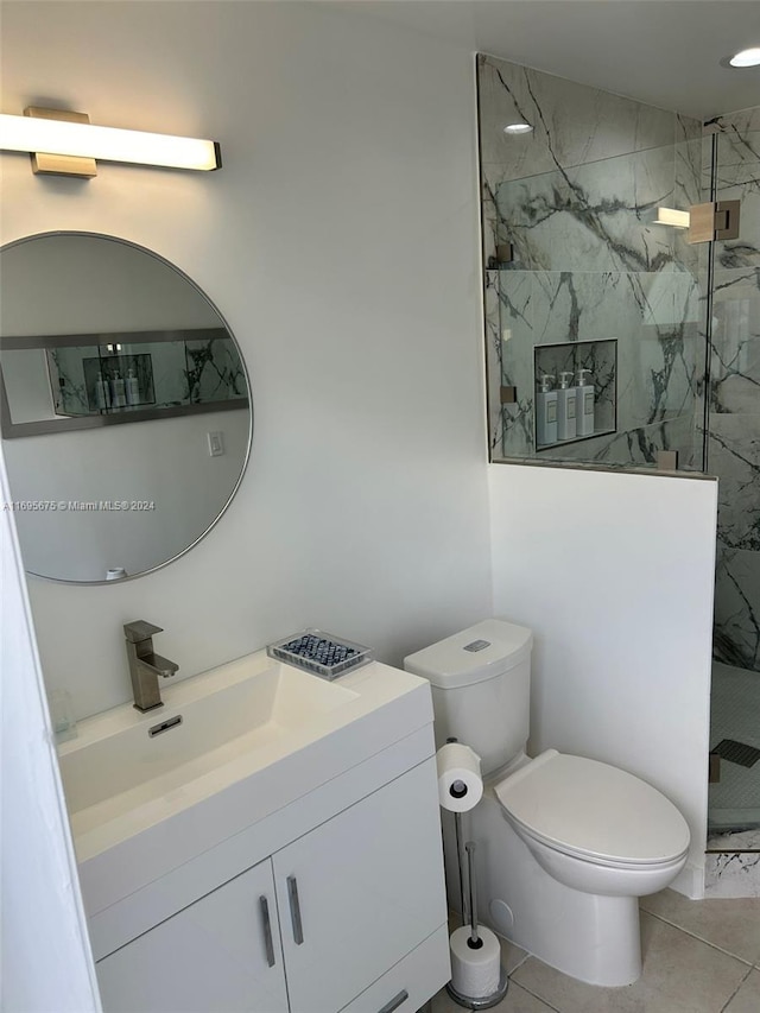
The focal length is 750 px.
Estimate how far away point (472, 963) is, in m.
1.95
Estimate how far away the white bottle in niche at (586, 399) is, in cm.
239.1
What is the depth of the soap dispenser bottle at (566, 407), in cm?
240.4
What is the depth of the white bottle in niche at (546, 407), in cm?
242.6
